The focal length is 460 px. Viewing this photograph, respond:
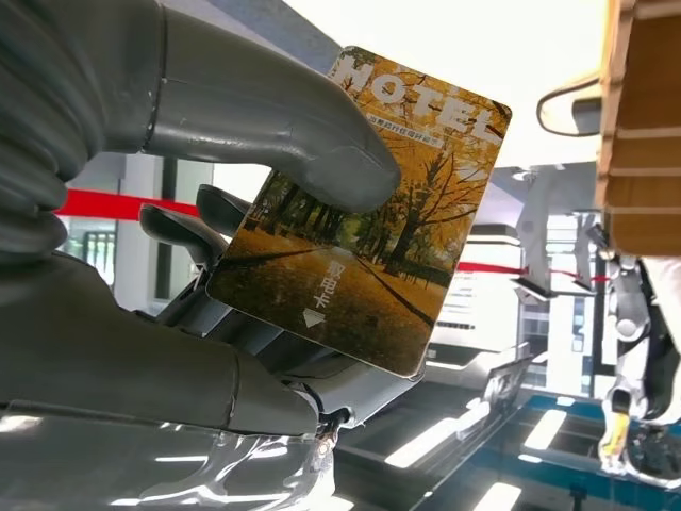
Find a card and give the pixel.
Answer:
(363, 213)

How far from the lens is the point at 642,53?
159 mm

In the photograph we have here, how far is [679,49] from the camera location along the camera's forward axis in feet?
0.503

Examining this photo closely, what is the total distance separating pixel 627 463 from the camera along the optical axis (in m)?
1.878

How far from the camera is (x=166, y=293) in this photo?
362.9cm
